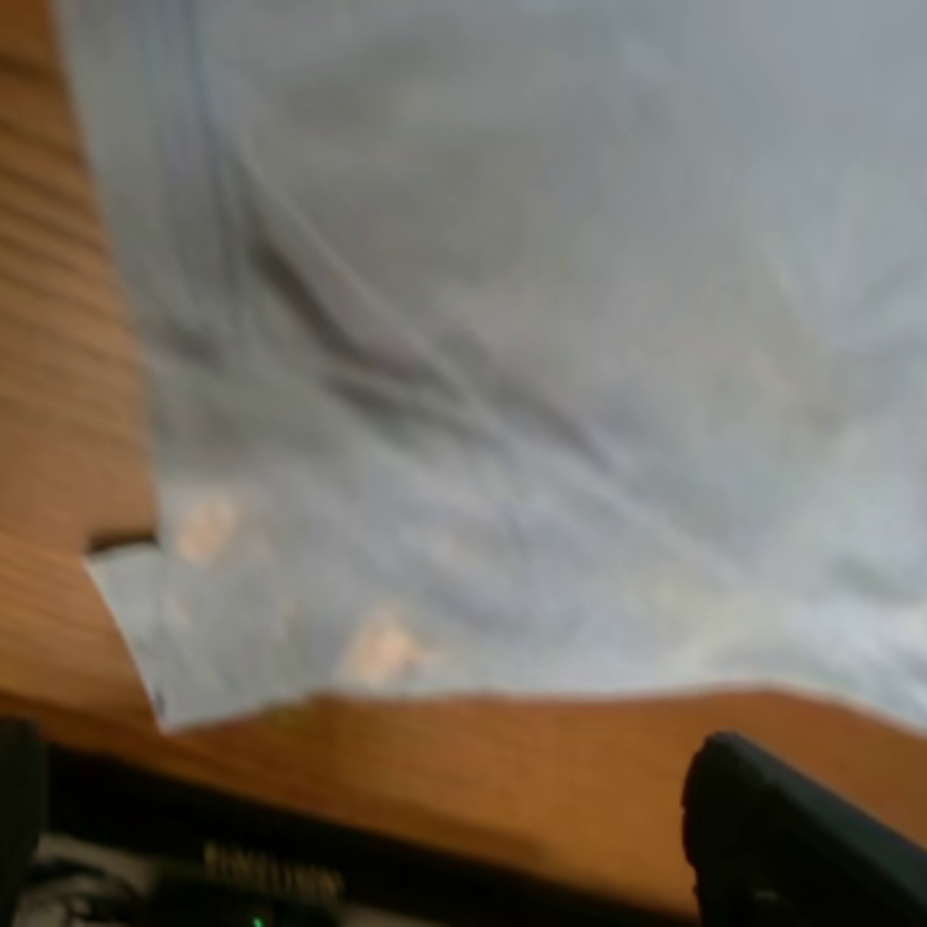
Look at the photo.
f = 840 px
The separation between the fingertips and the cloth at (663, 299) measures 4.3 inches.
